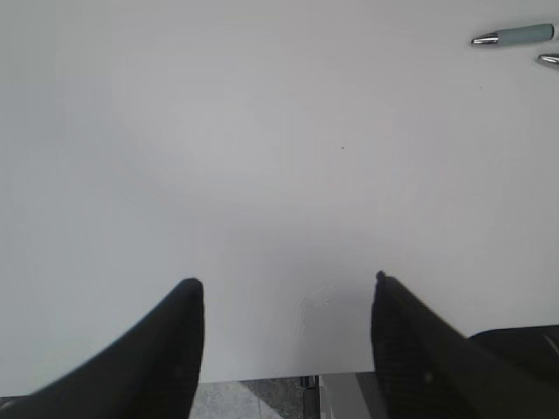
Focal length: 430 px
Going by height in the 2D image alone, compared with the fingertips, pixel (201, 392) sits lower.
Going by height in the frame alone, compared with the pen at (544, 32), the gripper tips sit lower.
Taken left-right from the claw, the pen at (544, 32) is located 0.184 meters right.
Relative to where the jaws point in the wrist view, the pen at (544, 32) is 0.070 meters up.
